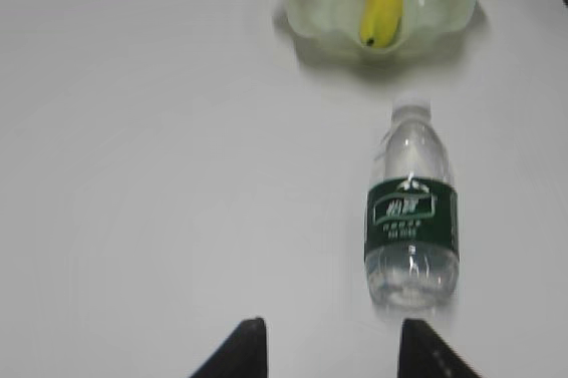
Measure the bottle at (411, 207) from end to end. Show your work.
Actual span ≈ 17.4 cm
Edge pixels: (411, 95), (411, 309)
Apparent span = 309 - 95 = 214 px
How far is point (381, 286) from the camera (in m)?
0.336
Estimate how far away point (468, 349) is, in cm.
34.1
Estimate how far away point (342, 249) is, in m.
0.380
